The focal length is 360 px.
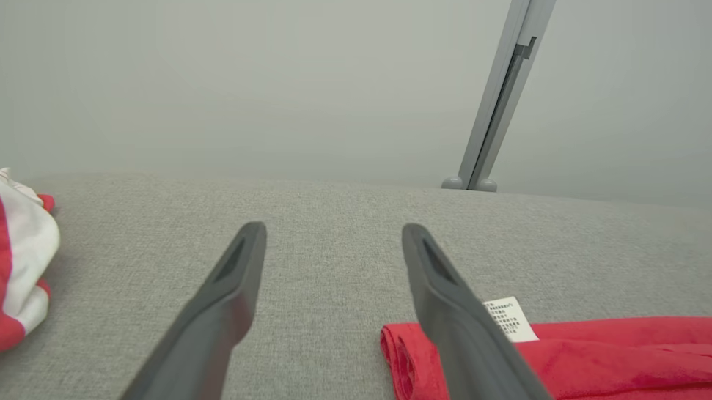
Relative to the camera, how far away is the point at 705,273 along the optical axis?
11.88 inches

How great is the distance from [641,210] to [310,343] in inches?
15.97

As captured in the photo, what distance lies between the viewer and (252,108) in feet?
2.056

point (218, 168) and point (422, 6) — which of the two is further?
point (218, 168)

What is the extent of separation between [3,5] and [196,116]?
12.88 inches

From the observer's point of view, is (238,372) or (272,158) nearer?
(238,372)

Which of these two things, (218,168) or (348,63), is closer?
(348,63)

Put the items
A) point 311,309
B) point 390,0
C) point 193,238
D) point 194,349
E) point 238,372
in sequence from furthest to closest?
point 390,0
point 193,238
point 311,309
point 238,372
point 194,349

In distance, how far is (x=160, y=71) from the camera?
58.7cm

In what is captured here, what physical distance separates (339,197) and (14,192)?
0.246 metres

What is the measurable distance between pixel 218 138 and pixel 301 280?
1.610 feet

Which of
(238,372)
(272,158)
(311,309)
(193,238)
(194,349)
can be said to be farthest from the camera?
(272,158)

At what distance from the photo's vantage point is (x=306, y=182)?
0.390m

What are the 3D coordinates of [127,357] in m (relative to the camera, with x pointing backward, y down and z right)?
(-0.182, 0.084, -0.121)

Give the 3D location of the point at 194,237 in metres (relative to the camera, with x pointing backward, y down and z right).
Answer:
(-0.275, 0.029, -0.126)

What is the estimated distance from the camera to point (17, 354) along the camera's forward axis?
0.577 feet

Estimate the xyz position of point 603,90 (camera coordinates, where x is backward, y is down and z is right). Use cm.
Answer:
(-63.7, -19.3, 43.5)

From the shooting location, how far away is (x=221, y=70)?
591mm

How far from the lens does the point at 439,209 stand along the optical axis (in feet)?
1.179

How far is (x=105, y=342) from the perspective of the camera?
0.188m

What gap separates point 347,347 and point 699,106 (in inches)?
32.26

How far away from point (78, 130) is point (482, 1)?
722mm

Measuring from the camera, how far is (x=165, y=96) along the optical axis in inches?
23.96
